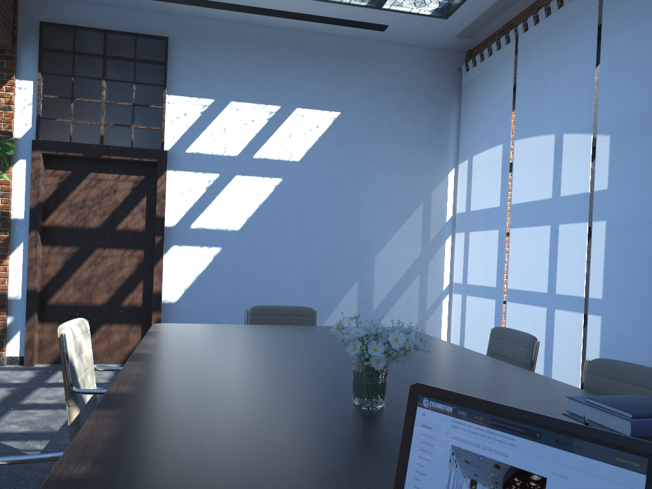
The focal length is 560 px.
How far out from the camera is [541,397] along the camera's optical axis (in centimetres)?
209

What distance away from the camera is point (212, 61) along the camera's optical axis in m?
6.50

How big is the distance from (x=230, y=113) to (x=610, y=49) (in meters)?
3.96

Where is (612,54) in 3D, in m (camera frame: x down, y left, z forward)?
(-1.68, -2.26, 4.46)

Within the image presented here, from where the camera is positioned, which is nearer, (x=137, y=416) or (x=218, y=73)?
(x=137, y=416)

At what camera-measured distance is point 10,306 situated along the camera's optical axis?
6.10 m

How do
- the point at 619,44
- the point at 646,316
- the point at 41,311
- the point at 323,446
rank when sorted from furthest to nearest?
1. the point at 41,311
2. the point at 619,44
3. the point at 646,316
4. the point at 323,446

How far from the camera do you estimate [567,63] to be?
501cm

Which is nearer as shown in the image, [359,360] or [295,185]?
[359,360]

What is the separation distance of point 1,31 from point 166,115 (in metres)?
1.75

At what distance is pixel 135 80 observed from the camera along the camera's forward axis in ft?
20.6

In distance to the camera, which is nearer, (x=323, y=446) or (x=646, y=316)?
(x=323, y=446)

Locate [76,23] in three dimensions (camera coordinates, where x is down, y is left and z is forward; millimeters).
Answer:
(-2670, 2737, 6179)

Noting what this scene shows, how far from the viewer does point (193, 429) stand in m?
1.53

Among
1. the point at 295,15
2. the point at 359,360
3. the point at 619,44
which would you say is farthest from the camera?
the point at 295,15

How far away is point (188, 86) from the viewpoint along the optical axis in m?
6.45

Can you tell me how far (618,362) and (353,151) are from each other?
5004mm

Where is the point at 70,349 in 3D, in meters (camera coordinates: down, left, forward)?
(0.38, 1.18, 2.61)

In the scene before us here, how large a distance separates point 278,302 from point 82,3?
396 centimetres

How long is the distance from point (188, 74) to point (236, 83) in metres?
0.54

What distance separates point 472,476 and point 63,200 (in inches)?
250

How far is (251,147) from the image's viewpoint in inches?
261

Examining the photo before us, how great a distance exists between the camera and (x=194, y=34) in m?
6.45
